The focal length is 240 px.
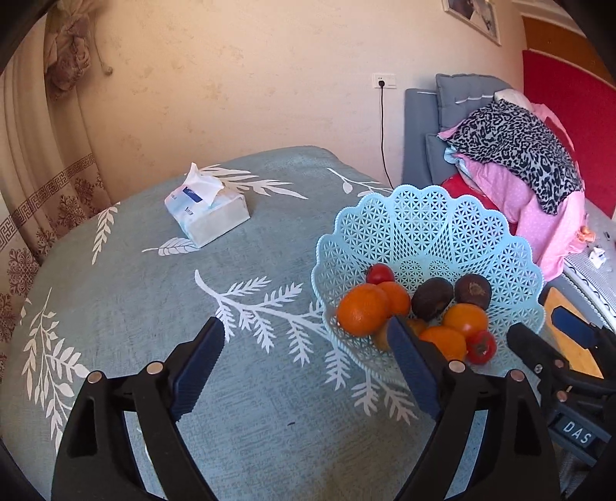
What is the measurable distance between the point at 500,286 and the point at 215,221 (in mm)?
345

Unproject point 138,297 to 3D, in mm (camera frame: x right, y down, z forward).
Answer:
(-209, 54, 240)

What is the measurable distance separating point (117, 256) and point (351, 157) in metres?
1.260

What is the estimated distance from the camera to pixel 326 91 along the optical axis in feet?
3.227

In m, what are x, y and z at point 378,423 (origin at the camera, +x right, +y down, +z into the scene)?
(0.054, 0.124, 0.136)

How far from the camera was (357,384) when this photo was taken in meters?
0.162

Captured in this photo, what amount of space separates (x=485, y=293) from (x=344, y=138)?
3.978 ft

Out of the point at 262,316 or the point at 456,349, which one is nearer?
the point at 456,349

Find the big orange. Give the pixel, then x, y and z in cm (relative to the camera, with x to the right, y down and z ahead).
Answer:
[362,314], at (3.8, 4.0, 15.2)

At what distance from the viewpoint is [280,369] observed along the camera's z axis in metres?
0.178

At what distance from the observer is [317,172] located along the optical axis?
1.414 ft

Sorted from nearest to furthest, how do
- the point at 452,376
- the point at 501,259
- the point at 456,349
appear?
the point at 452,376, the point at 456,349, the point at 501,259

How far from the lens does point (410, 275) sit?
227mm

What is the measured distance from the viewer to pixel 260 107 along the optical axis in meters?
0.922

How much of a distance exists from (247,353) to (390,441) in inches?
5.44

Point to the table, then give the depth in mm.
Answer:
(153, 308), 228 mm

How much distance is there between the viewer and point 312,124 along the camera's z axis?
1.067 metres

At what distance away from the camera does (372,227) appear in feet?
0.807
